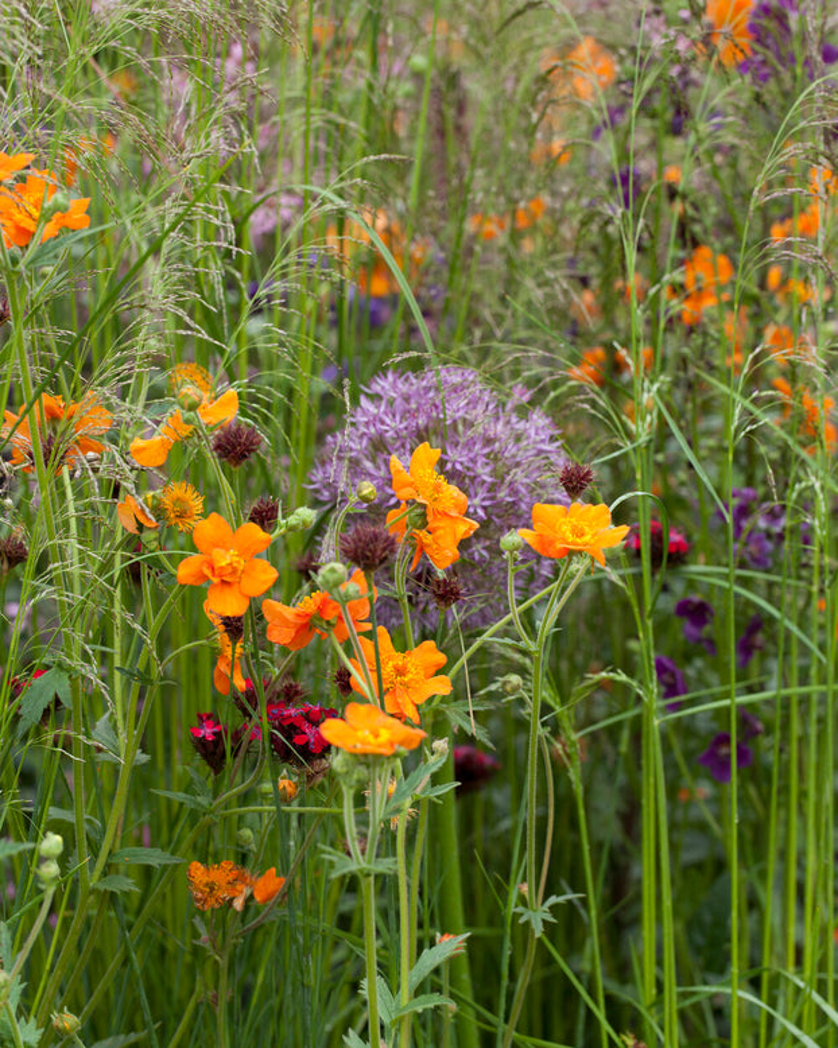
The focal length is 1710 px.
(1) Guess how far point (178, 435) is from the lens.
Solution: 62cm
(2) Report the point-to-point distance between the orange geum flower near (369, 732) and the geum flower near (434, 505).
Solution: 11cm
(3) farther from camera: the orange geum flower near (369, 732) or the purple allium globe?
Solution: The purple allium globe
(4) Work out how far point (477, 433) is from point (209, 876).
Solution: 23cm
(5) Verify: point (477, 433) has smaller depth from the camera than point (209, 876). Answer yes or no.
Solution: No
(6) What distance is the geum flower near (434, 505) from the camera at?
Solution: 61cm
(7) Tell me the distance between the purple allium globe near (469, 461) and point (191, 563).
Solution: 19cm
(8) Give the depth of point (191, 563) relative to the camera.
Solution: 57cm
